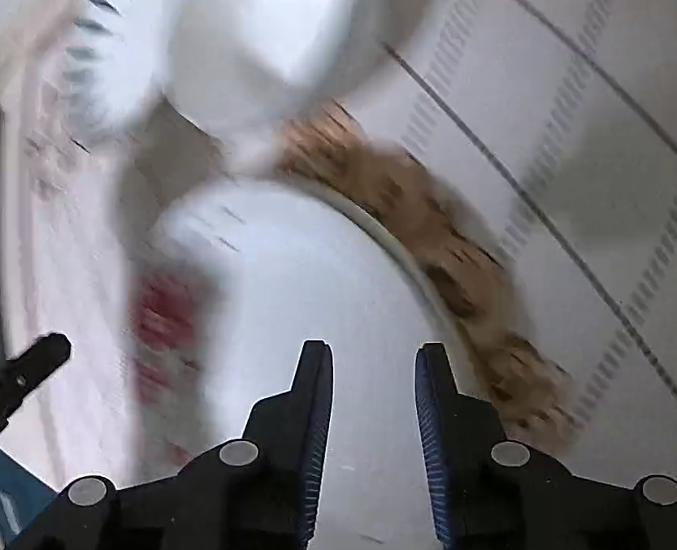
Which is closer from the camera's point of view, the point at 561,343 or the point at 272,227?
the point at 561,343

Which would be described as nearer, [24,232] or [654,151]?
[654,151]

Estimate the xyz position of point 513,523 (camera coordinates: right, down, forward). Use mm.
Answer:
(26, 39, 68)

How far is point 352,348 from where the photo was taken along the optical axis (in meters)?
0.212

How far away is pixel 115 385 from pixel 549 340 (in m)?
0.321

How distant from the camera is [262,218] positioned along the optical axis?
212mm

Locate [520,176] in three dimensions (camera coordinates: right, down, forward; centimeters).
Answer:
(7.0, -3.7, 18.1)

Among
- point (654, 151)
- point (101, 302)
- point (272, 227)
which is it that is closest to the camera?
point (654, 151)

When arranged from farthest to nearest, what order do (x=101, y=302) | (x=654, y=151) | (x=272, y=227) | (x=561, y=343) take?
(x=101, y=302) → (x=272, y=227) → (x=561, y=343) → (x=654, y=151)

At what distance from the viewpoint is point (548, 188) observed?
0.573 ft

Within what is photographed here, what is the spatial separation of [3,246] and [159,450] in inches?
16.91

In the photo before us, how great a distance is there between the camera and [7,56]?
50.7 cm

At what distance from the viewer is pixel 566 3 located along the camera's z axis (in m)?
0.162

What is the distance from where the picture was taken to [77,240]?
0.389m

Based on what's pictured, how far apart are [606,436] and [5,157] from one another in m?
0.667

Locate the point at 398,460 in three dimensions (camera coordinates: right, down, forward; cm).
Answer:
(2.4, 7.8, 20.0)

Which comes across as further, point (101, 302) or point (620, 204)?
point (101, 302)

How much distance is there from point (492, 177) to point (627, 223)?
56 mm

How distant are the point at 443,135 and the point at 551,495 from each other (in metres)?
0.160

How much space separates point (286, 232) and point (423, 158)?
0.214ft

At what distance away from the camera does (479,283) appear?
193mm

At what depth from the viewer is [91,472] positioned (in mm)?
411

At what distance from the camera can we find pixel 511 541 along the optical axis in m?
0.066
